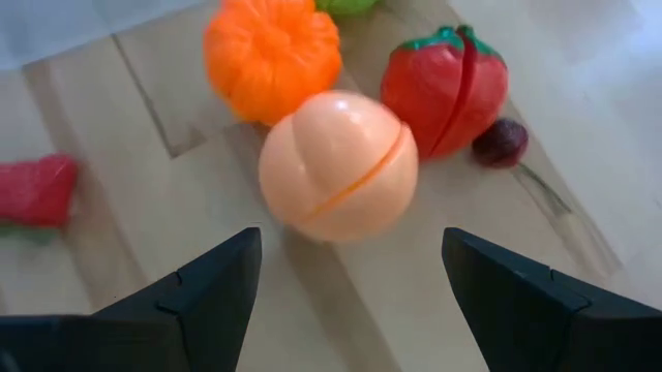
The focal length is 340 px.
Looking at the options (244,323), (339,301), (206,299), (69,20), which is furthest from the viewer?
(69,20)

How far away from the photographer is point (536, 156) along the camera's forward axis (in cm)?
14.5

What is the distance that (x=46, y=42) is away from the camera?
156 millimetres

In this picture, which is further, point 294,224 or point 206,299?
point 294,224

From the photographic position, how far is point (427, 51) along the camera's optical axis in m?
0.114

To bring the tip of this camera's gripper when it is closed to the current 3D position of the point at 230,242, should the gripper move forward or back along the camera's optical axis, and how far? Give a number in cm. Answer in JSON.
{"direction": "back", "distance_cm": 1.8}

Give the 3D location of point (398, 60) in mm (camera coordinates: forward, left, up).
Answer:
(121, -25, 45)

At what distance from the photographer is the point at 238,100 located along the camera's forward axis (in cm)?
12.6

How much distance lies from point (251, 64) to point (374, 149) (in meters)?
0.055

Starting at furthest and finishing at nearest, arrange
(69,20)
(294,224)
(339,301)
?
(69,20) → (339,301) → (294,224)

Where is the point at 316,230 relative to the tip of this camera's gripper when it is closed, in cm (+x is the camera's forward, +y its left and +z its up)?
(0.1, 1.5, 0.4)

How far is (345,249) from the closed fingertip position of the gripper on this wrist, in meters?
0.032

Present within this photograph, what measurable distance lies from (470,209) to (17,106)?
0.680 feet

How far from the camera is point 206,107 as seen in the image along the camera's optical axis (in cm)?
15.0

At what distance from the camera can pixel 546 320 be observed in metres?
0.065

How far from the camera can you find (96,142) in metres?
0.149

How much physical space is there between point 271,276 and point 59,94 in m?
0.128

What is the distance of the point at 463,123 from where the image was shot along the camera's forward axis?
0.117 metres

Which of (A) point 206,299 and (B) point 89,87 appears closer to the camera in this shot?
(A) point 206,299

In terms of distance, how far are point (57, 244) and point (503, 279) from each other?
0.557ft

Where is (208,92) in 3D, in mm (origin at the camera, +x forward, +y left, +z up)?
(152, 55, 42)

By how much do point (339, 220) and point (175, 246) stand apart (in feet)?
0.258

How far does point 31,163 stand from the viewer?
0.130 m

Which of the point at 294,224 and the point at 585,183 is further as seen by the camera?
the point at 585,183

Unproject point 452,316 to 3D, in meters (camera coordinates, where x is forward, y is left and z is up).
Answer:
(0.136, -0.050, -0.053)

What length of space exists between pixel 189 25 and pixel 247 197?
0.087 meters

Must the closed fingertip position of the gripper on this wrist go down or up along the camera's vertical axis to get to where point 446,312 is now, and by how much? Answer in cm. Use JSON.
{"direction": "down", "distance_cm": 3.3}
